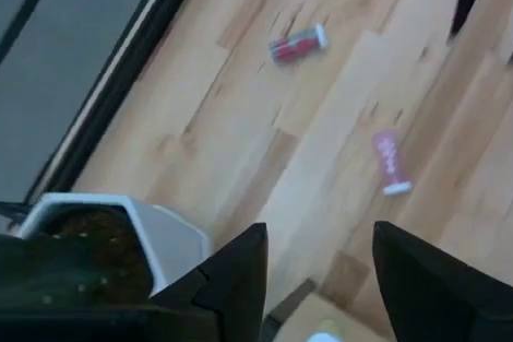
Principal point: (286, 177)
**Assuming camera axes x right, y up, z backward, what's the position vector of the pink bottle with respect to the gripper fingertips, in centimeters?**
9.8, 1.2, -24.0

